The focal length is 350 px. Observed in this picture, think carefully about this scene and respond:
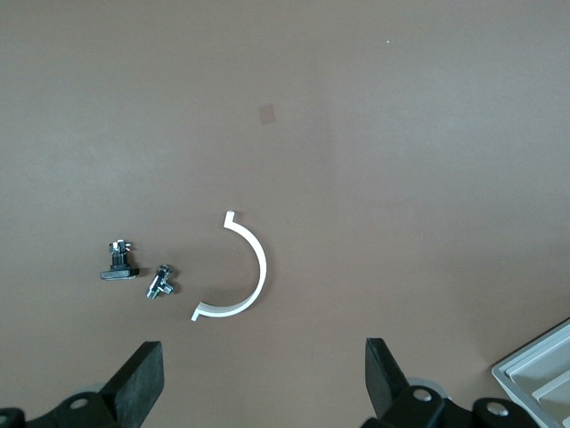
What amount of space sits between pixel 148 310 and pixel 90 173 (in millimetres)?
252

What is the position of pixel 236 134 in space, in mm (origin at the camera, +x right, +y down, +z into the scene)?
(-82, -134, 553)

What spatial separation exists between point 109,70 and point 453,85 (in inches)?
21.46

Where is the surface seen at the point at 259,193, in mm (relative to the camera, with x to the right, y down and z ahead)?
(-46, -40, 562)

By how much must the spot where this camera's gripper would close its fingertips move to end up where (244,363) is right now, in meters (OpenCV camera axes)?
(-0.065, 0.190, 0.434)

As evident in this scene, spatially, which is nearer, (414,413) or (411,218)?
(414,413)

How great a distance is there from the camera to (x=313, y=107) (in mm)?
542

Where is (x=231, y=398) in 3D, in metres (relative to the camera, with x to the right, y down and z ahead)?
(-0.100, 0.319, 0.608)

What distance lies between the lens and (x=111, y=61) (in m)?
0.550

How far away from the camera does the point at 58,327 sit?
1.995 ft

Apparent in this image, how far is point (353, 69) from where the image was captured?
1.746 ft

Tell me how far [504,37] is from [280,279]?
50.9 centimetres

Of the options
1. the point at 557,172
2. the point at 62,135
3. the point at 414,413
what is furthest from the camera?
the point at 62,135

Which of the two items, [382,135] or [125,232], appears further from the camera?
[125,232]

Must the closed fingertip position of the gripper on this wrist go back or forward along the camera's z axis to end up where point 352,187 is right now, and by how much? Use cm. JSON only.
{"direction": "forward", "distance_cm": 38.9}

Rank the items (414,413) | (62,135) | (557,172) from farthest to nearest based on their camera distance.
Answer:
(62,135) → (557,172) → (414,413)

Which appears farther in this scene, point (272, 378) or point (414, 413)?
point (272, 378)

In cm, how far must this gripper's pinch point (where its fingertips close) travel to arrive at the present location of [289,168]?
41.6

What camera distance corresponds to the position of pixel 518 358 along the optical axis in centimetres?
55.8

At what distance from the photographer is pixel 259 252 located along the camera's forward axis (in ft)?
1.845

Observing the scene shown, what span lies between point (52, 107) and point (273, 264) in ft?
1.466

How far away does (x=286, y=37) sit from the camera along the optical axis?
1.744 ft

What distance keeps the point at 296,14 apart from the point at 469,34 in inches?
10.43

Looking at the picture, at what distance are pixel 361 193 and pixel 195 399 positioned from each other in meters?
0.464

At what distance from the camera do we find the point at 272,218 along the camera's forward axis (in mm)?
566

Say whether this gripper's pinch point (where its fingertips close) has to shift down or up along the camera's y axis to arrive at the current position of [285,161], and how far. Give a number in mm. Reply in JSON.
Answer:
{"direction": "up", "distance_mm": 152}

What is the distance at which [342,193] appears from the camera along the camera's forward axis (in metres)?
0.555
